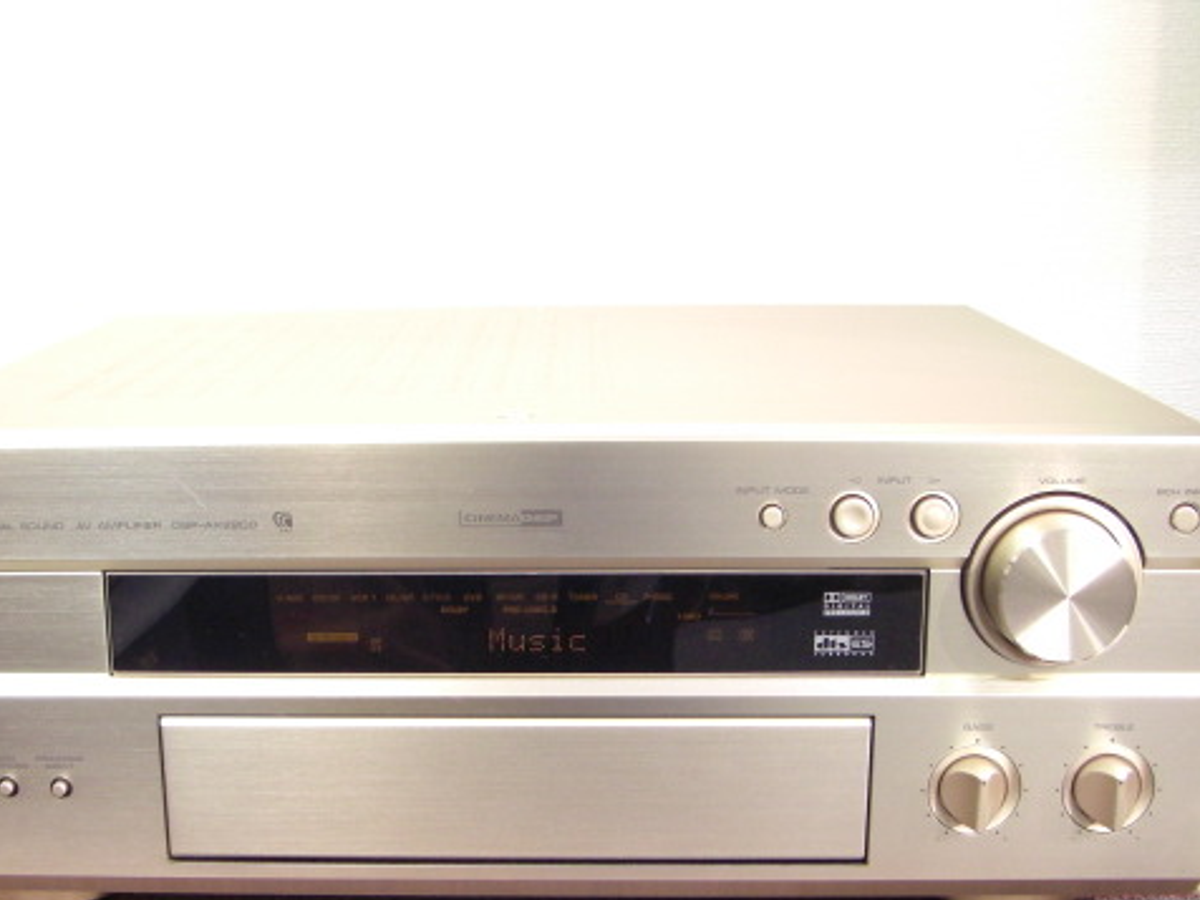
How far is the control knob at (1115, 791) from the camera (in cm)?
54.7
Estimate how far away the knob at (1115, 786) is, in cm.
54.7
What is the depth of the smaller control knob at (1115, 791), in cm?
54.7
